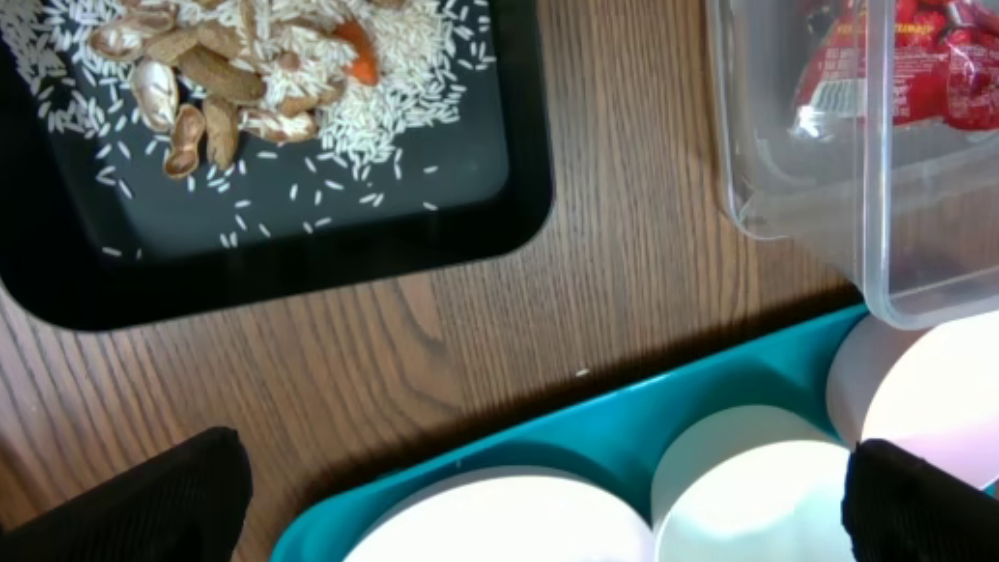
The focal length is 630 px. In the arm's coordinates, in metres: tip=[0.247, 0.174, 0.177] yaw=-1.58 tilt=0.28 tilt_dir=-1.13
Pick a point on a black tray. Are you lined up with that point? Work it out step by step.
Black tray: at (51, 217)
Going straight down, the gripper lands at: (435, 181)
Error right in the image ≈ -0.138 m
Error up in the image ≈ -0.004 m
Image right, in the arm's axes = (cos(yaw), sin(yaw)) = (cos(-1.58), sin(-1.58)) = (-0.009, -1.000)
Image up, in the arm's axes = (-sin(yaw), cos(yaw)) = (1.000, -0.009)
Move = error right * image right + error up * image up = -0.138 * (-0.009, -1.000) + (-0.004) * (1.000, -0.009) = (-0.003, 0.138) m
New position = tip + move = (0.247, 0.174) + (-0.003, 0.138) = (0.244, 0.312) m
Length of the move = sqrt((-0.003)^2 + 0.138^2) = 0.138 m
Lined up (within 0.02 m)? 0.138 >= 0.02, so no
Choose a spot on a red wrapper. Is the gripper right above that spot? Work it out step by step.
Red wrapper: at (986, 68)
Going straight down, the gripper lands at: (435, 181)
Error right in the image ≈ 0.238 m
Error up in the image ≈ 0.048 m
Image right, in the arm's axes = (cos(yaw), sin(yaw)) = (cos(-1.58), sin(-1.58)) = (-0.009, -1.000)
Image up, in the arm's axes = (-sin(yaw), cos(yaw)) = (1.000, -0.009)
Move = error right * image right + error up * image up = 0.238 * (-0.009, -1.000) + 0.048 * (1.000, -0.009) = (0.046, -0.238) m
New position = tip + move = (0.247, 0.174) + (0.046, -0.238) = (0.293, -0.064) m
Length of the move = sqrt(0.046^2 + (-0.238)^2) = 0.242 m
Lined up (within 0.02 m)? 0.242 >= 0.02, so no
